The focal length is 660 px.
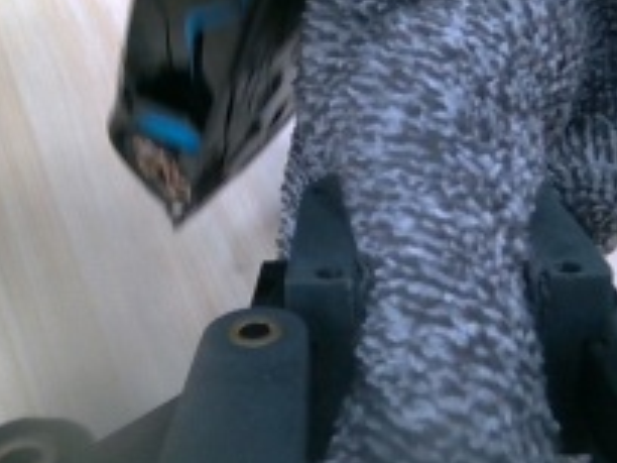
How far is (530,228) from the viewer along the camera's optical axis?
8.3cm

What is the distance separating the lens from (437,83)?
8.2cm

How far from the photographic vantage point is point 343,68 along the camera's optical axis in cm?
8.9

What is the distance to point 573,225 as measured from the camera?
0.083 metres

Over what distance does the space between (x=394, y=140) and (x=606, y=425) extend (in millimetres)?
41

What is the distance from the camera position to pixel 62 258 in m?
0.203

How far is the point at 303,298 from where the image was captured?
0.242 ft

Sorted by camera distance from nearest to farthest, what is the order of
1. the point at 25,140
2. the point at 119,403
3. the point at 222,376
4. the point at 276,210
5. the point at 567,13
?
1. the point at 222,376
2. the point at 567,13
3. the point at 119,403
4. the point at 276,210
5. the point at 25,140

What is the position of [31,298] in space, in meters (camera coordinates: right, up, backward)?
(-0.079, -0.019, -0.198)

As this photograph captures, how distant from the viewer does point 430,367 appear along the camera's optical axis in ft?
0.233

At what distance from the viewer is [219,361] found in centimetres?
6.7

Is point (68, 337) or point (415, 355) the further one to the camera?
point (68, 337)

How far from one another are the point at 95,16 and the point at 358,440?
0.765 feet

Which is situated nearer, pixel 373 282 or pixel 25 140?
pixel 373 282

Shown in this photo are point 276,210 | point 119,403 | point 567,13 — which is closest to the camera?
point 567,13

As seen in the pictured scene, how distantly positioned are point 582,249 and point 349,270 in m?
0.029

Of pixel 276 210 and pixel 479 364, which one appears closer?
pixel 479 364

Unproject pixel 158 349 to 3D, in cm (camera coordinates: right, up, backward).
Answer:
(-4.0, -3.2, -18.5)

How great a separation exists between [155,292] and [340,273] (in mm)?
128

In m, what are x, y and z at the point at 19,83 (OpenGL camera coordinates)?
(-0.104, 0.054, -0.244)

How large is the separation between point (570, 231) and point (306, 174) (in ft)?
0.123

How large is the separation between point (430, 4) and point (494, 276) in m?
0.037

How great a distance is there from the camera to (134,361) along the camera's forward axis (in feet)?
0.602
